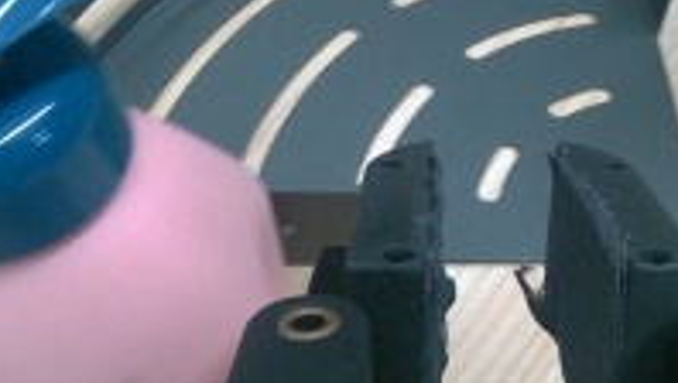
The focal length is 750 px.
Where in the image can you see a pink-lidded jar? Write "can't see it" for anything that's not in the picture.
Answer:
can't see it
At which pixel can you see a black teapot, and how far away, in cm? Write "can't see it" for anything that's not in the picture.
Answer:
can't see it
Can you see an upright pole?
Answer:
no
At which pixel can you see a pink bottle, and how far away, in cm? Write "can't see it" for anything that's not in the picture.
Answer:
(66,271), 12 centimeters
